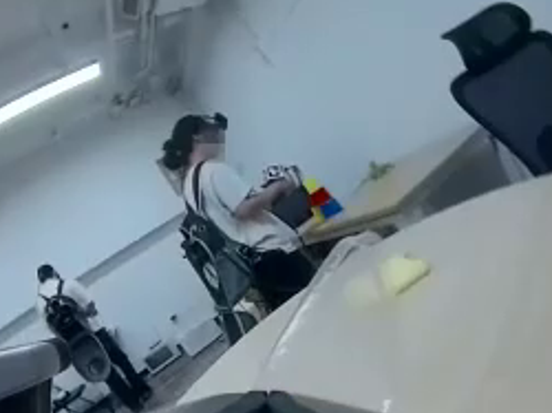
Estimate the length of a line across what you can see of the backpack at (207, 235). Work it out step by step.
Physical size ≈ 48.8 cm
Edge pixels: (186, 197), (242, 297)
Apparent size = √((242 - 186)² + (297 - 197)²) = 115 px
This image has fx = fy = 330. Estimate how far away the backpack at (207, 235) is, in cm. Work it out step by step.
Distance = focal length × physical size / apparent size = 330 × 48.8 / 115 = 140.0 cm
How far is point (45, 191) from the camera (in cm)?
346.5
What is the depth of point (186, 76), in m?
4.070
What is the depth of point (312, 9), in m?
2.110
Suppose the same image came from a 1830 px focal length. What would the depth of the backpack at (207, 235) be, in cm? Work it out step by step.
Distance = focal length × physical size / apparent size = 1830 × 48.8 / 115 = 776.6 cm
